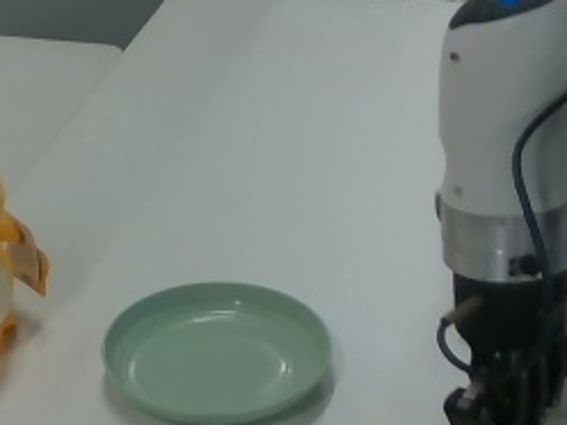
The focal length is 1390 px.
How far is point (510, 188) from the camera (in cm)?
87.3
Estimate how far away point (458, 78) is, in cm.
85.6
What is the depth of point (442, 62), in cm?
87.2
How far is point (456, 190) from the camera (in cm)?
89.8
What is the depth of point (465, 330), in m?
0.950
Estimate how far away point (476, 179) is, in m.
0.881
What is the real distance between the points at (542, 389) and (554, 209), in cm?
15.9
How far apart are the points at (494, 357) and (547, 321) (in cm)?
4.2
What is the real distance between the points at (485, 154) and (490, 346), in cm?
14.0
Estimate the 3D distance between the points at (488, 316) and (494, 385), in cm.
5.0
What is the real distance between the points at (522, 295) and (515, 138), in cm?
11.3
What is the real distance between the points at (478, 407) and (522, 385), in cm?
4.2
